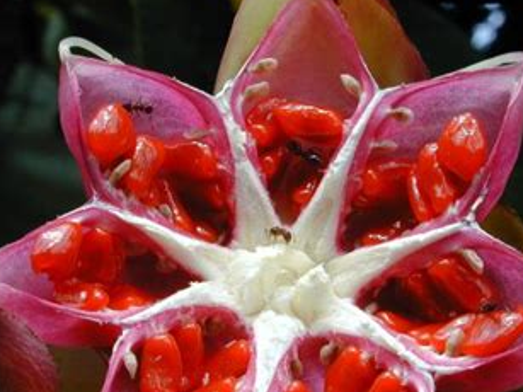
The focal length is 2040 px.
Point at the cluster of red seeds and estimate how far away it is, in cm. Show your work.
Location: (99, 268)
Edge pixels: (33, 249), (186, 283)
Span in the image = √((186 - 33)² + (283 - 249)²) = 157 px
True span ≈ 1.2 cm
Distance = focal length · true span / span in the image = 2040 · 1.2 / 157 = 15.6 cm
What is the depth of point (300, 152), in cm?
17.0
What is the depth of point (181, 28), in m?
0.19
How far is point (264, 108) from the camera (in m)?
0.17
